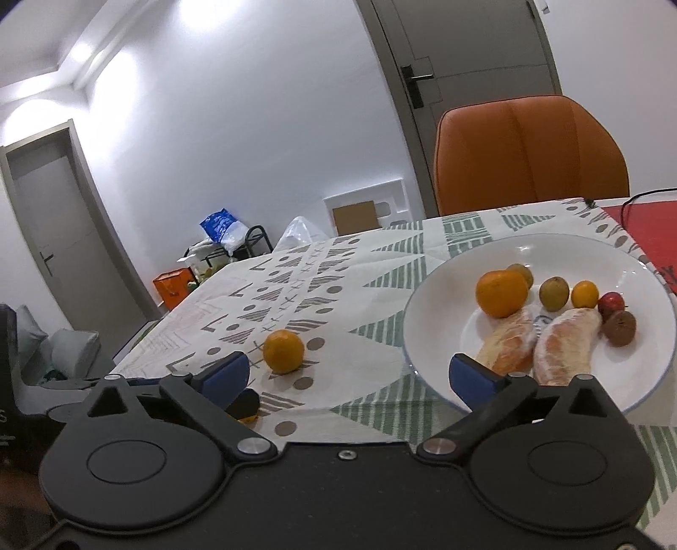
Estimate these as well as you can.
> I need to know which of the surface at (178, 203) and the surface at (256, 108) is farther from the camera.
The surface at (178, 203), by depth.
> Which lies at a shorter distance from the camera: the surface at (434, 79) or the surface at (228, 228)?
Pretty sure it's the surface at (434, 79).
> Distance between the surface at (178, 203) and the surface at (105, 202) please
Roughly 0.81 meters in a straight line.
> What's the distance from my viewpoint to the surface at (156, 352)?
Roughly 0.38 meters.
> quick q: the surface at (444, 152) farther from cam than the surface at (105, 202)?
no
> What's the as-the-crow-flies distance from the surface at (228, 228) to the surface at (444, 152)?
Estimated: 1.61 meters.
